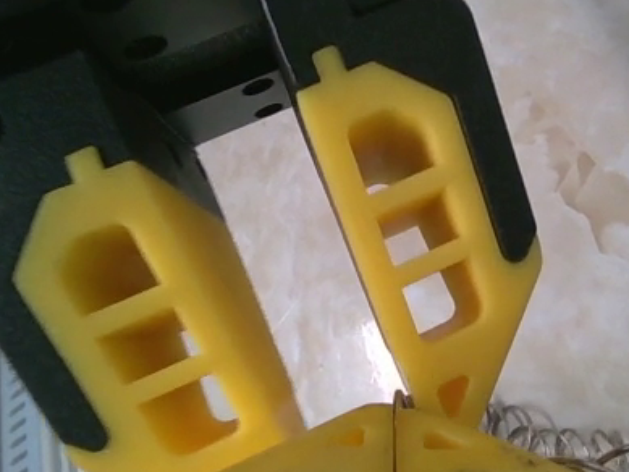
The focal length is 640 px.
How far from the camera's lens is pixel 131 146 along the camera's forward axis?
3.50 inches

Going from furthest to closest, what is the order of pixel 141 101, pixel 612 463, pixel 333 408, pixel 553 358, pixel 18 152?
1. pixel 333 408
2. pixel 553 358
3. pixel 612 463
4. pixel 141 101
5. pixel 18 152

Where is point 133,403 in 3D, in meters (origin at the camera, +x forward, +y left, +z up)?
(0.091, 0.024, -0.023)

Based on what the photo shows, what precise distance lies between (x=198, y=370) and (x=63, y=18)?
1.98 inches

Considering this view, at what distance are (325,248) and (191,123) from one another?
210mm

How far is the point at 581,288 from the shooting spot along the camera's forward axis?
250 mm

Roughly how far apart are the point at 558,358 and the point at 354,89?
200 mm

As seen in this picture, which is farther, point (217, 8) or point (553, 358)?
point (553, 358)

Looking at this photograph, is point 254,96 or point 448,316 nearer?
point 254,96

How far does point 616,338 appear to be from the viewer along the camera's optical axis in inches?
9.28

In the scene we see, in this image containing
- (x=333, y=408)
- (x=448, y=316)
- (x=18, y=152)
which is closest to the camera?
(x=18, y=152)

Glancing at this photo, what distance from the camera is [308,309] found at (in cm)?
33.2

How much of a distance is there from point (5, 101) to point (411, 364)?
0.065m

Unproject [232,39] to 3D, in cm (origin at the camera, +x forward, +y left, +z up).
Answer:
(11.0, 1.4, 3.4)

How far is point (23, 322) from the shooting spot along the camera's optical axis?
8.8cm

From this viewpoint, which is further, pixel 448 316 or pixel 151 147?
pixel 448 316

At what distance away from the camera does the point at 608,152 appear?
257 millimetres

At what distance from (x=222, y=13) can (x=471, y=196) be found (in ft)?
0.157

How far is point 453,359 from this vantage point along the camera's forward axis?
93 mm

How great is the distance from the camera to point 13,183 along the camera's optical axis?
0.280ft

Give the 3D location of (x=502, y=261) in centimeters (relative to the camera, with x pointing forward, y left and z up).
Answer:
(9.1, -2.8, -0.4)

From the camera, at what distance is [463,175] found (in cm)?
8.8
